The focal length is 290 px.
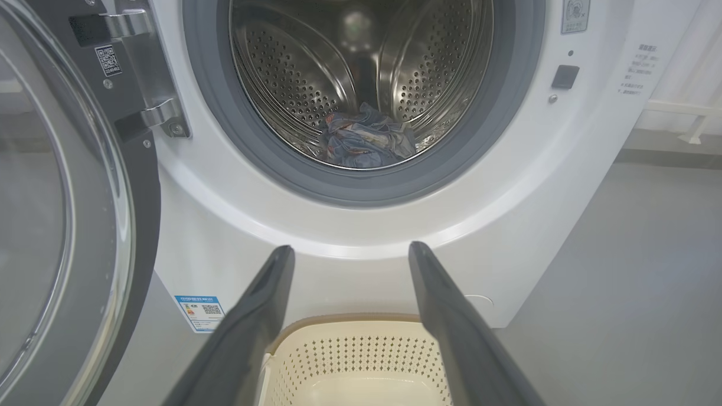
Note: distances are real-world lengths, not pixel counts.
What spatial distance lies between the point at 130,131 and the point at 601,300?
2.706 ft

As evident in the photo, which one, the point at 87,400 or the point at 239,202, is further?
the point at 239,202

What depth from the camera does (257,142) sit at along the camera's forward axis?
0.296 metres

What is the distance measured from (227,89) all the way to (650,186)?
1.353 m

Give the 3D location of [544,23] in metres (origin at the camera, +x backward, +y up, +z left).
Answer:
(-0.241, 0.156, -0.159)

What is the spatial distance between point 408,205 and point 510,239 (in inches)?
5.64

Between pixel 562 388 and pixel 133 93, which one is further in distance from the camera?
pixel 562 388

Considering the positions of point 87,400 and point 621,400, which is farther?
point 621,400

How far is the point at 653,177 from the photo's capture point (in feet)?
3.389

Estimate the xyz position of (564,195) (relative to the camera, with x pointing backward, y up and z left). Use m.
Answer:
(-0.333, 0.008, -0.237)

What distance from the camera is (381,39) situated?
1.801 feet

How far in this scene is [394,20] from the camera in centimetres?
52.6

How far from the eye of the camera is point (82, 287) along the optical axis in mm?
174

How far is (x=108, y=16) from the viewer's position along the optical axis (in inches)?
7.39

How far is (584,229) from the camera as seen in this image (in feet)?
2.515

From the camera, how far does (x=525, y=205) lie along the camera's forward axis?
33.8cm

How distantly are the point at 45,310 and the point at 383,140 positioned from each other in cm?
45.5
